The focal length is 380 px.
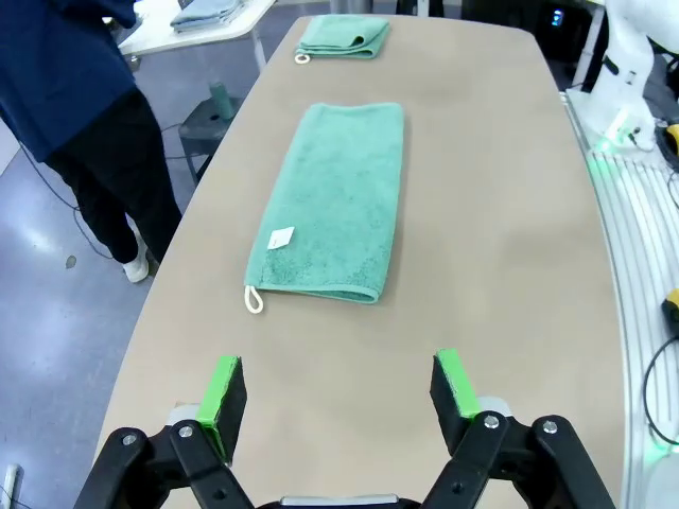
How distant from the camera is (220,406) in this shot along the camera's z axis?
10.8 centimetres

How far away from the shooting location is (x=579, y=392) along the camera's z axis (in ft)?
1.13

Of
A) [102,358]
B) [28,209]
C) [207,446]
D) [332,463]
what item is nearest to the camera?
[207,446]

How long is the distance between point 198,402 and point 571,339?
0.42 meters

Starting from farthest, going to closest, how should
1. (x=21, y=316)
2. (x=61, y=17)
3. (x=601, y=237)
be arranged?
(x=21, y=316), (x=61, y=17), (x=601, y=237)

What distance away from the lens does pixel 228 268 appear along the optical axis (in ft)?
1.55

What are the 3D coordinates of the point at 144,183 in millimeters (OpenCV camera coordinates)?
(-550, -223, 988)

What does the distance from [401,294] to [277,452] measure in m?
0.22

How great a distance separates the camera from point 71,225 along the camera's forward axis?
1.79 m

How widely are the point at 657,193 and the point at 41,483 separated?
90.95 inches

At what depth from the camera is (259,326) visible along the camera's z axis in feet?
1.40

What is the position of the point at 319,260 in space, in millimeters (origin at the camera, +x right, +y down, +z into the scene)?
(-22, -2, 461)

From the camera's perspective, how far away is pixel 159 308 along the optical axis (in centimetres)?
45.2

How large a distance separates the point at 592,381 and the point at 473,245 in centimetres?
21.9

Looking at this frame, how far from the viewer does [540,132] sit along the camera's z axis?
554 millimetres

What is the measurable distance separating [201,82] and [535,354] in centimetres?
265.3

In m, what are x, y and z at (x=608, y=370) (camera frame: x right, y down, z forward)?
(0.309, 0.124, 0.352)

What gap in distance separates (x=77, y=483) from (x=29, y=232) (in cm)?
155.4

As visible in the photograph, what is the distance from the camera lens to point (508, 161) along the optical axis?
52.3 centimetres

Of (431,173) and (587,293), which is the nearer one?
(587,293)

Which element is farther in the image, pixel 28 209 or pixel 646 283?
pixel 28 209

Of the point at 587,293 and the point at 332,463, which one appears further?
the point at 587,293

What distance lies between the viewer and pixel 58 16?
533 millimetres
